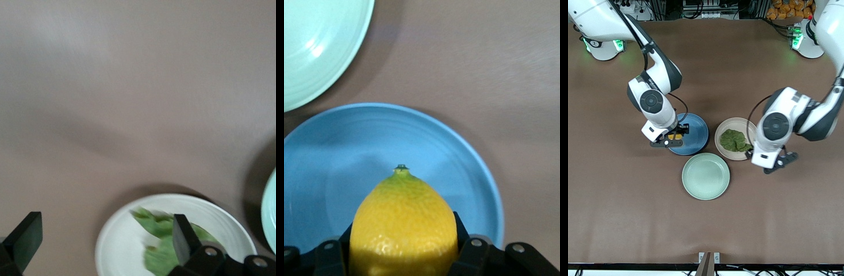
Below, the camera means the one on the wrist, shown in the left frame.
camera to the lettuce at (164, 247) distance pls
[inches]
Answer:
11.4
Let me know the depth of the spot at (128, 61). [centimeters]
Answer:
26.2
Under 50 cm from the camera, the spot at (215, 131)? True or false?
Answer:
true
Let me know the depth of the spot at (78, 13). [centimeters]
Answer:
25.6
